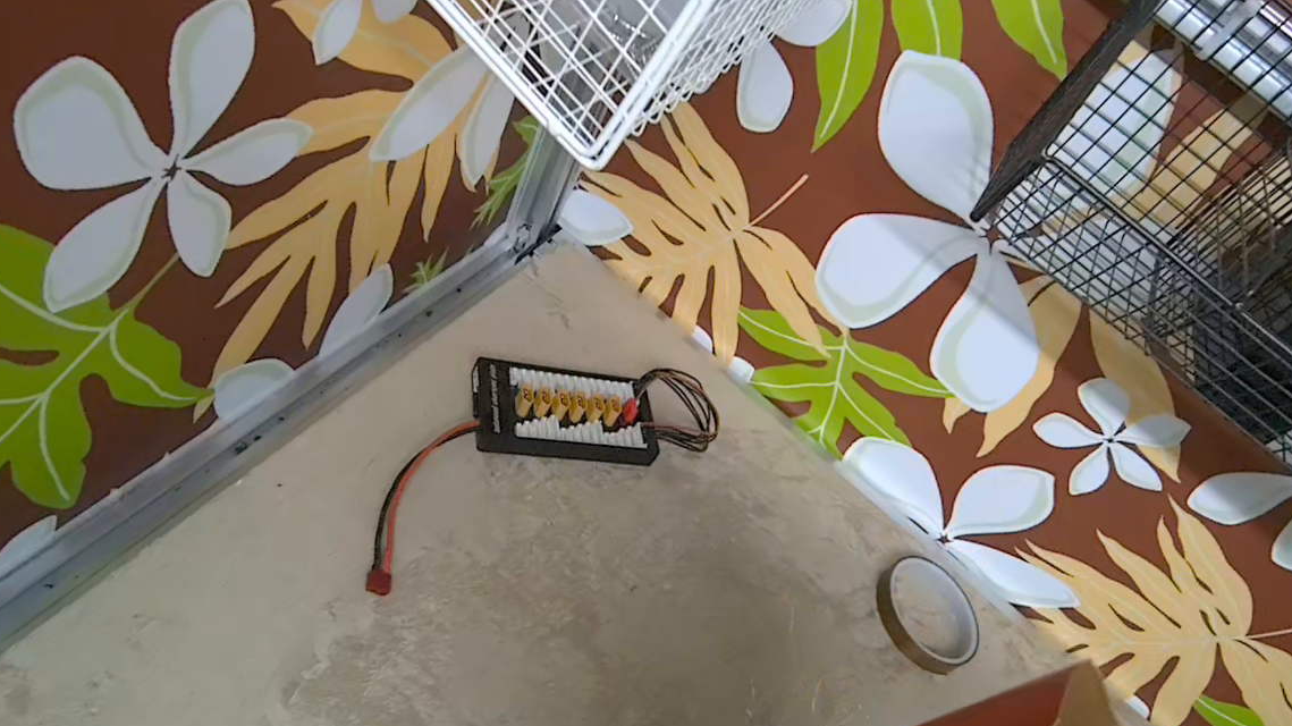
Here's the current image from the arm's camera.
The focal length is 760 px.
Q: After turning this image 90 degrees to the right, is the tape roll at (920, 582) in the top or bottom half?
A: bottom
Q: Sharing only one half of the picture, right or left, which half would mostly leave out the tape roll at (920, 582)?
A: left
